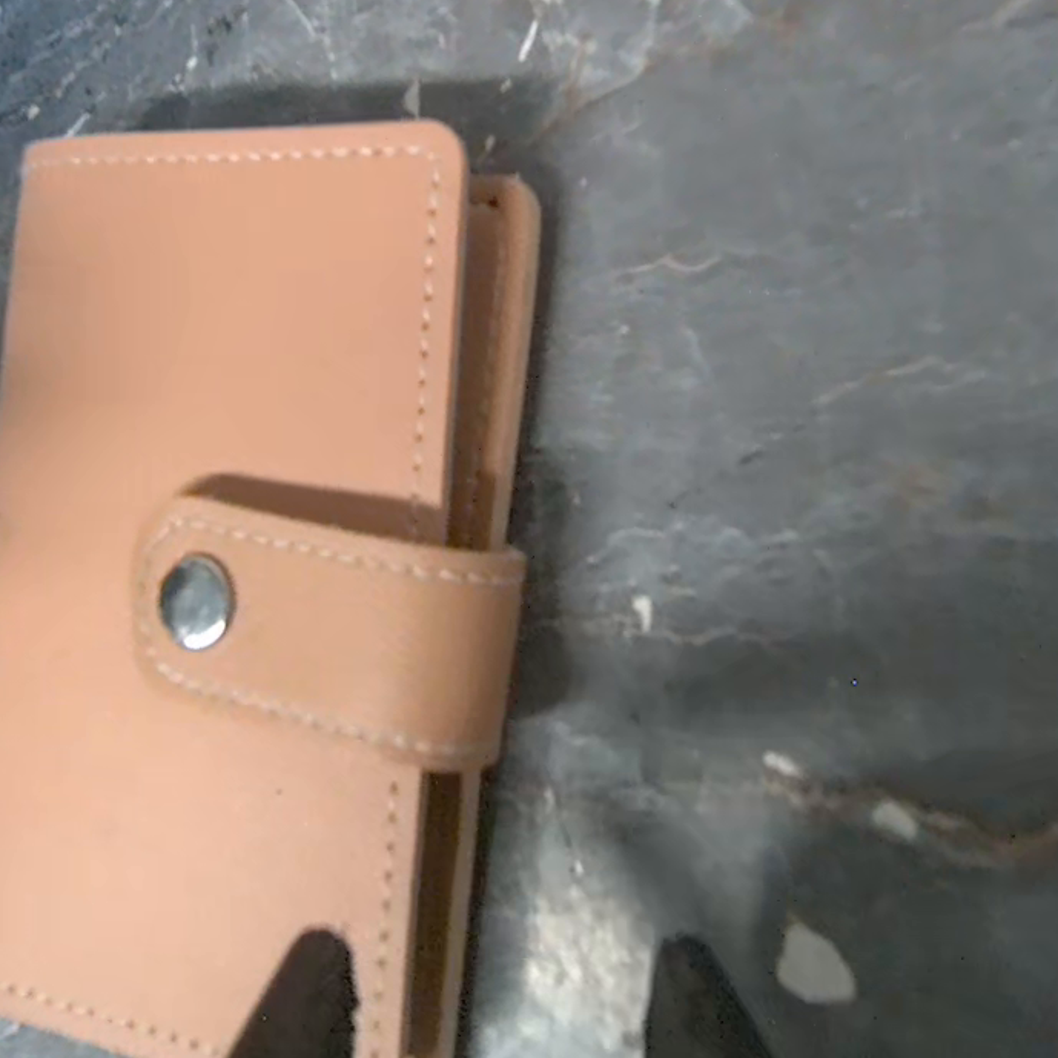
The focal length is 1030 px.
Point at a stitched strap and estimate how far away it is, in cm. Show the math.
Location: (366, 650)
Endpoints: (133, 602), (510, 666)
Size in the image = √((510 - 133)² + (666 - 602)²) = 382 px
Physical size ≈ 4.4 cm
Distance = focal length · physical size / size in the image = 1030 · 4.4 / 382 = 11.9 cm
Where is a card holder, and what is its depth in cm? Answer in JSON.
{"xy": [274, 292], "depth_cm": 12.2}
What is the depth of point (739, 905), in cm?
10.9
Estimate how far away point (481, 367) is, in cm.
12.0
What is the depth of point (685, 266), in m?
0.12
